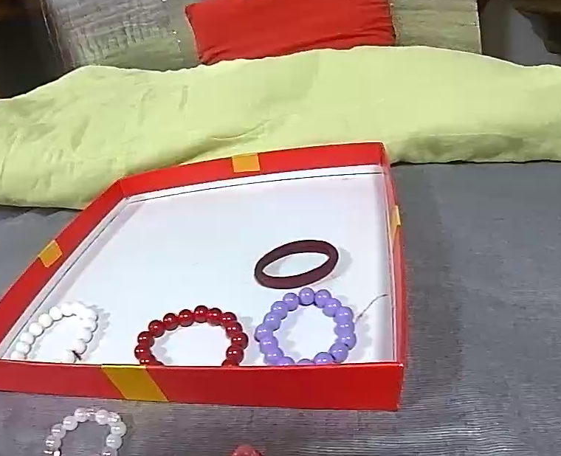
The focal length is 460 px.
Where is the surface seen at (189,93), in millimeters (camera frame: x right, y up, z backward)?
(-97, 157, -495)

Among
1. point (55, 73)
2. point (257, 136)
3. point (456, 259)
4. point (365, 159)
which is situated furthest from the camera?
point (55, 73)

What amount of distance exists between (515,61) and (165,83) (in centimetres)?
79.1

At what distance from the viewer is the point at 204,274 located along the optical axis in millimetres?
296

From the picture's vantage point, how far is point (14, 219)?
49.1 centimetres

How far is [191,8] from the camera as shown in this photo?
3.002 ft

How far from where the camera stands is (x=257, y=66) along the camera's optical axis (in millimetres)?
515

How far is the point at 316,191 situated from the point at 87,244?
0.666 ft

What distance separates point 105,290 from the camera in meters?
0.303

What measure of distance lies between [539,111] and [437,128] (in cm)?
11.6

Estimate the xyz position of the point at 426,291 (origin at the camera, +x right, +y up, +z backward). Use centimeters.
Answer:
(8.6, -3.3, -25.6)

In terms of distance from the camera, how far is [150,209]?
41.8cm

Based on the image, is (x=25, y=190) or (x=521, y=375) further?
(x=25, y=190)

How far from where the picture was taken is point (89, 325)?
0.842 feet

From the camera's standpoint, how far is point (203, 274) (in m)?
0.296

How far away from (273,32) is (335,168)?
576mm

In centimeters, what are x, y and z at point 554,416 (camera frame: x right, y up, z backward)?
(12.7, -7.4, -16.5)

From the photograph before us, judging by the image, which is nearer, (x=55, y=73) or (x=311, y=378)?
(x=311, y=378)

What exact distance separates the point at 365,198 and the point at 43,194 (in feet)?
1.121

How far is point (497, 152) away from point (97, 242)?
39.0 cm

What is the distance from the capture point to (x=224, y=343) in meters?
0.232

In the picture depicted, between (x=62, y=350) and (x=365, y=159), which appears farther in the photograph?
(x=365, y=159)

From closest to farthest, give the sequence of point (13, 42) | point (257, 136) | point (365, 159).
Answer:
point (365, 159) < point (257, 136) < point (13, 42)
